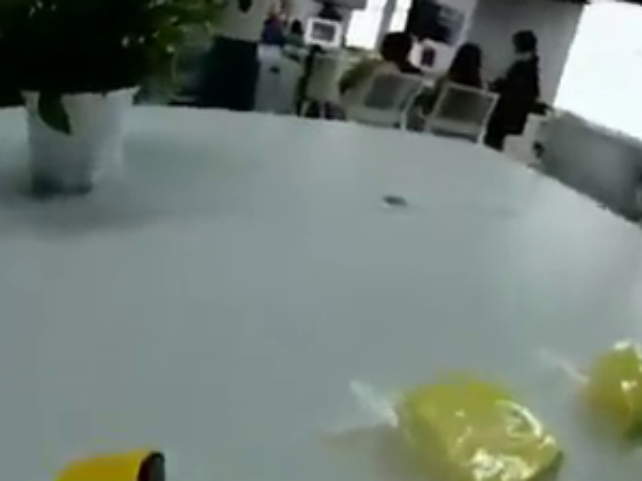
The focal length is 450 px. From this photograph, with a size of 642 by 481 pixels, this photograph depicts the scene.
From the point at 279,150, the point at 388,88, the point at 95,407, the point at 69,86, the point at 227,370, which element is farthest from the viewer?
the point at 388,88

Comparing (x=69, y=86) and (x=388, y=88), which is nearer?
(x=69, y=86)

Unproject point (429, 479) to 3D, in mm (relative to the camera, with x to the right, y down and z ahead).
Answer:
(59, 144, 240)

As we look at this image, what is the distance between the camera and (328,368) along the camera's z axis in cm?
32.5

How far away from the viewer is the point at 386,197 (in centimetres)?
69.8

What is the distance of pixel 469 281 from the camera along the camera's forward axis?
493mm

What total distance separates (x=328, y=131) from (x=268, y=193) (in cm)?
49.5

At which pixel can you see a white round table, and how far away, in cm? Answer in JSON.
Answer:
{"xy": [144, 315], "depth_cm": 34.1}

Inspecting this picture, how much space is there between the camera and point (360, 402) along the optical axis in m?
0.297

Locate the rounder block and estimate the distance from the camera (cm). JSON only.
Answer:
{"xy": [634, 385], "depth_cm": 28.6}

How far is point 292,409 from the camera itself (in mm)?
282

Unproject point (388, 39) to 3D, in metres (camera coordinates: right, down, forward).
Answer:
(0.384, -1.294, 2.697)

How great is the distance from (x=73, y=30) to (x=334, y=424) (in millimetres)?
465

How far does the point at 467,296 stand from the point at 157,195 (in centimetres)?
39.3

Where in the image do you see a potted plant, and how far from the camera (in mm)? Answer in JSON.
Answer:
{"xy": [80, 56], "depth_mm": 430}

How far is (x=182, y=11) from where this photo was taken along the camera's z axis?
53.2 centimetres

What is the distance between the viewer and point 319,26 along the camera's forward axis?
337.7cm

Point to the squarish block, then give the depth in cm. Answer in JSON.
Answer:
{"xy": [476, 447], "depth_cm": 22.0}

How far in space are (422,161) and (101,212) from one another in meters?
0.719

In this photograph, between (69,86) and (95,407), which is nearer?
(95,407)

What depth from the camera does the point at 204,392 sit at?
283 millimetres
